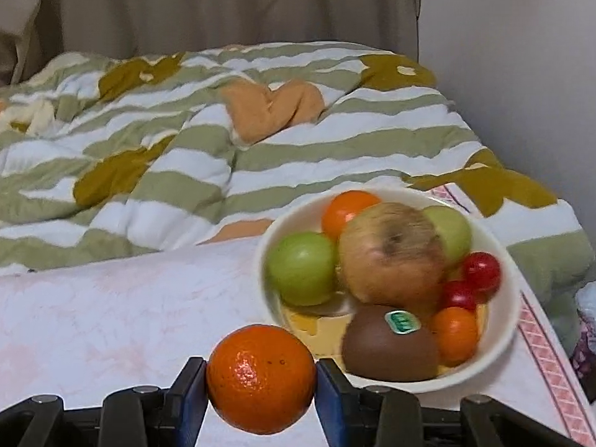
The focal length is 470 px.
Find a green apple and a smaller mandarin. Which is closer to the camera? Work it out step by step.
Green apple: pixel (305, 269), depth ≈ 31.5 cm
Smaller mandarin: pixel (261, 388), depth ≈ 12.6 cm
Comparison: 12.6 < 31.5
Closer to the camera: smaller mandarin
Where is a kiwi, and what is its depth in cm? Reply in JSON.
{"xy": [388, 346], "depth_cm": 27.0}
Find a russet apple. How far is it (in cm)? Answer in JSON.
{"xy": [395, 253], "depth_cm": 28.0}
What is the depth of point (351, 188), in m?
0.665
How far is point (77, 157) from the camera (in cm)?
83.8
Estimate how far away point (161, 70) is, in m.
1.168
